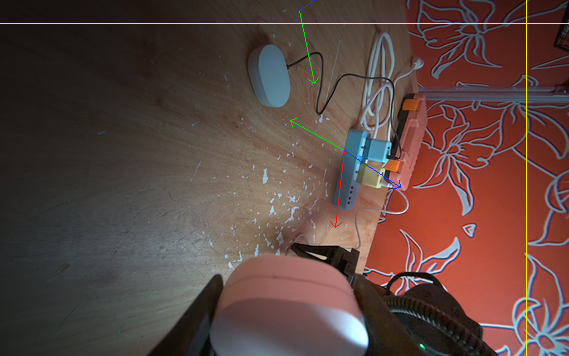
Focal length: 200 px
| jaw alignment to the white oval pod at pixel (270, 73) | 1.8 cm to the left / 8.0 cm up |
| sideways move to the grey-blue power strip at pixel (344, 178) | 11.9 cm to the right |
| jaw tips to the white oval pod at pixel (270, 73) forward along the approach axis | 16.8 cm |
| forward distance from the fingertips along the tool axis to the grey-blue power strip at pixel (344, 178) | 30.4 cm |
